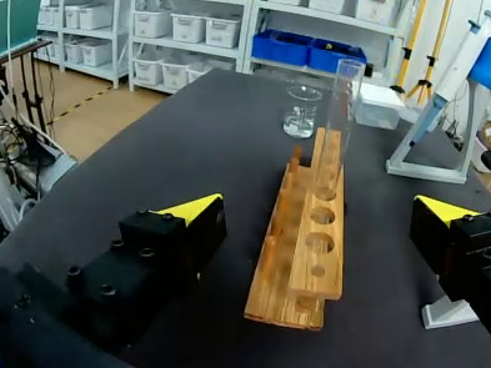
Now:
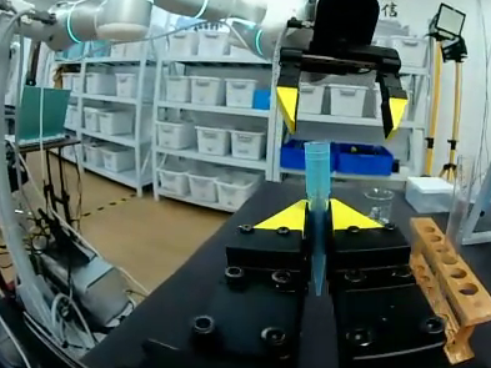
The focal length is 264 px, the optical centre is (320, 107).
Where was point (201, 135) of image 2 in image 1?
[177, 22]
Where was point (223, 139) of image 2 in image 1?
[197, 26]
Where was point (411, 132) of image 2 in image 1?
[392, 40]
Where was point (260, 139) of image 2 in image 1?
[234, 27]
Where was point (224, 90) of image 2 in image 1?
out of view
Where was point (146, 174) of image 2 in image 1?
[123, 65]
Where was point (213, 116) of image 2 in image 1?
[190, 3]
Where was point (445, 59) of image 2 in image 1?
out of view
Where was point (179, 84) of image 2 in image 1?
out of view
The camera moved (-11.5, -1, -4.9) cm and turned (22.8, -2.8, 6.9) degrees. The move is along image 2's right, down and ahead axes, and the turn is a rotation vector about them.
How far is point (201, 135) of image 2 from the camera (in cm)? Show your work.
In image 1: (177, 22)
Lens distortion: too large to triangulate
Estimated depth ≈ 209.6 cm
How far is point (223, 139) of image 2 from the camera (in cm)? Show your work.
In image 1: (197, 26)
Lens distortion: too large to triangulate
Estimated depth ≈ 209.2 cm
